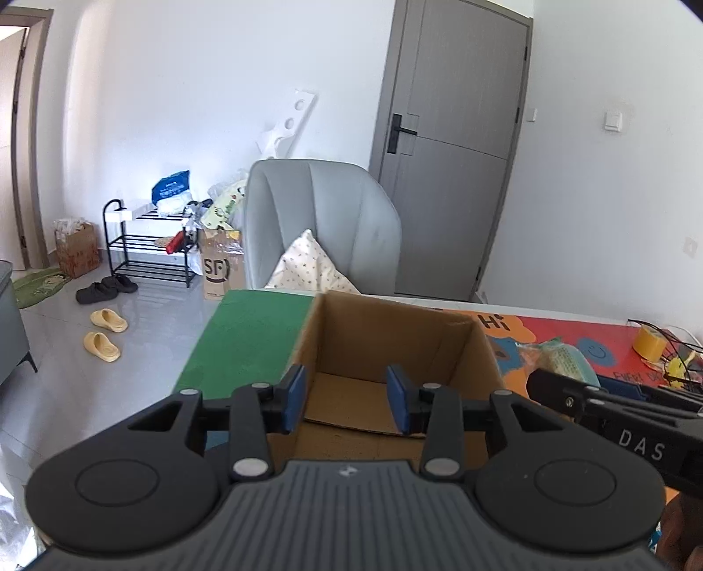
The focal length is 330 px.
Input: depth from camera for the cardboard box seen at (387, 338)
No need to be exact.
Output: 0.3 meters
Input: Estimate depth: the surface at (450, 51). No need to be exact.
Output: 1.5 meters
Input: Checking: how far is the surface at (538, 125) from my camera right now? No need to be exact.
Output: 1.5 meters
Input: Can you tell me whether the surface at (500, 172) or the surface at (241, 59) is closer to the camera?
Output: the surface at (241, 59)
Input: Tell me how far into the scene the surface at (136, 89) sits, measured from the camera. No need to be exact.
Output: 1.4 meters
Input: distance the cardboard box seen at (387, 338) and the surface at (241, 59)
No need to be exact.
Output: 1.9 meters
